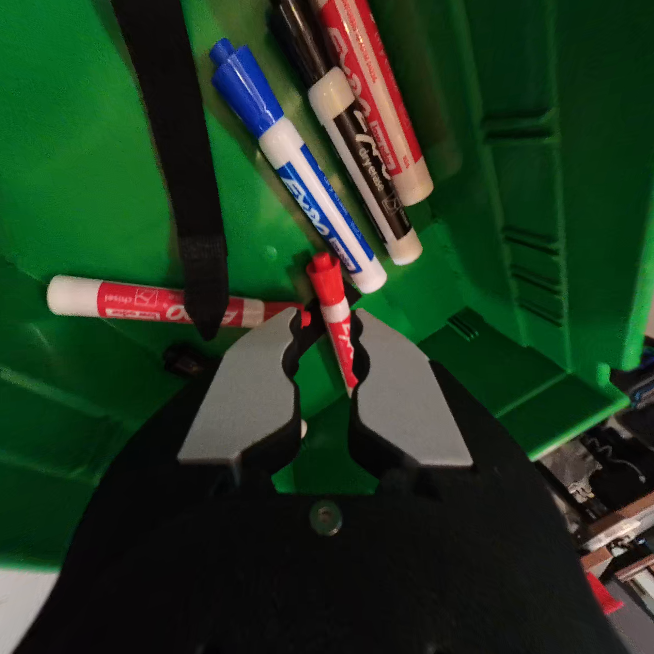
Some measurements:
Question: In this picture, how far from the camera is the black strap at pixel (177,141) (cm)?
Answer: 11.4 centimetres

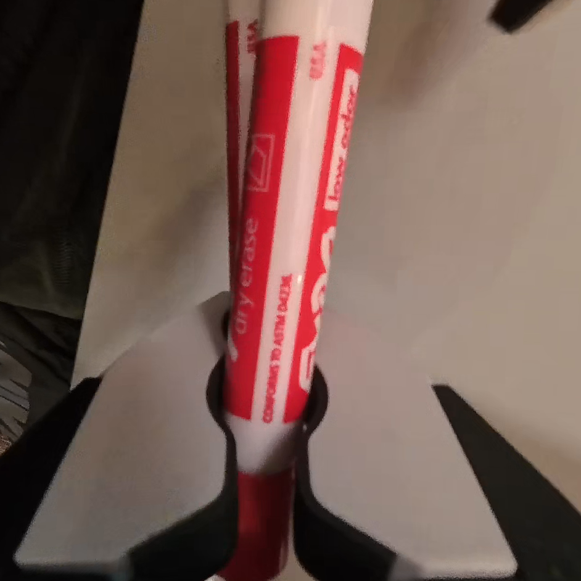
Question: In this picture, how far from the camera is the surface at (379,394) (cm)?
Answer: 9.3 centimetres

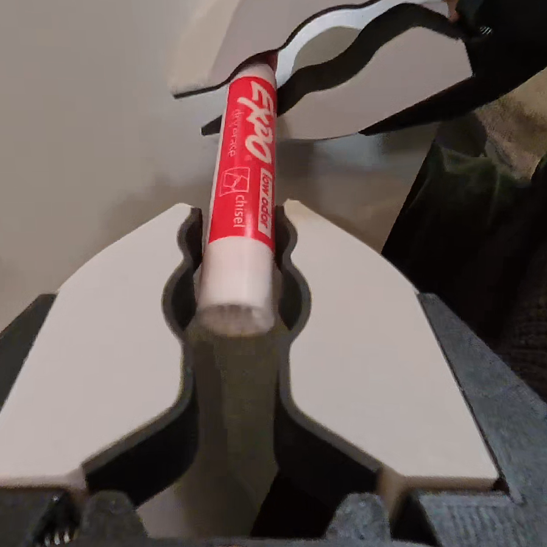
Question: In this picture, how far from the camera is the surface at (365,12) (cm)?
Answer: 26.0 centimetres

